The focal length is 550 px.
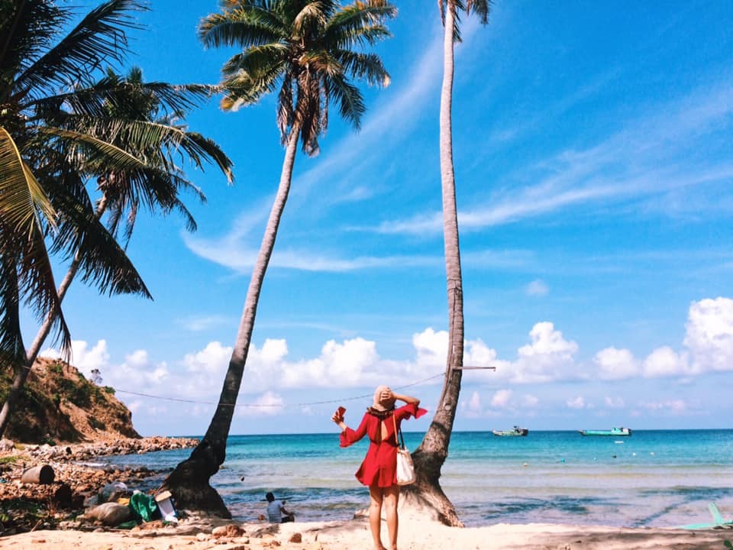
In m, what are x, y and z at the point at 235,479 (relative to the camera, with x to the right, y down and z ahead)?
(-6.08, 9.48, 25.55)

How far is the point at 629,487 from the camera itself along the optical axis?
20109 mm

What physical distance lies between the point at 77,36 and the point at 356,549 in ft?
32.8

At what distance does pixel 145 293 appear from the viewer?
11.5m

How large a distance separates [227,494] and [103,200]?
34.9 ft

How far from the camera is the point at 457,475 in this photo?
86.3ft

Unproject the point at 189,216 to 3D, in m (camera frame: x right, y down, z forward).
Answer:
(-6.90, -2.28, 21.48)

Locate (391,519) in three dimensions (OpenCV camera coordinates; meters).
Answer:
(0.29, 2.81, 6.35)

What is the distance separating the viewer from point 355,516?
9844mm

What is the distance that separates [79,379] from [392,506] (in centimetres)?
5655

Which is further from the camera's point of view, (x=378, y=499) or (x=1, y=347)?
(x=1, y=347)

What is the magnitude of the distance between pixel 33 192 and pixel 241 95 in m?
10.2

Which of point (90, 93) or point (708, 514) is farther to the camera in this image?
point (708, 514)

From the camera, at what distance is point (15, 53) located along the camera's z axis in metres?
9.70

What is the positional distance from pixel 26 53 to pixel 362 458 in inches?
1521

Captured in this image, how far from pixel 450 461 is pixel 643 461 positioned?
12.8 m

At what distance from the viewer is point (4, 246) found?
26.1 feet

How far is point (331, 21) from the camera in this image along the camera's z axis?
1614 centimetres

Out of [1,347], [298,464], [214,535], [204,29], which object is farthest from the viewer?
[298,464]

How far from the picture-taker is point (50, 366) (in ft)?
166

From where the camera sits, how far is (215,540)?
7516 mm

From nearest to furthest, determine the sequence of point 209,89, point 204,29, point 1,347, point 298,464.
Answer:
1. point 1,347
2. point 209,89
3. point 204,29
4. point 298,464

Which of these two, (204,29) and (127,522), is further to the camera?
(204,29)
